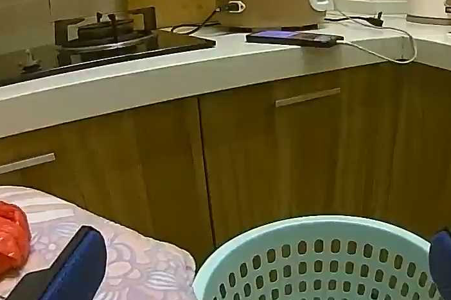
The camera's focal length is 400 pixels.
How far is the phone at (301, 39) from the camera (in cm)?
69.8
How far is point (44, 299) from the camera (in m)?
0.072
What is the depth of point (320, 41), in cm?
62.6
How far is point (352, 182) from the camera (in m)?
0.839
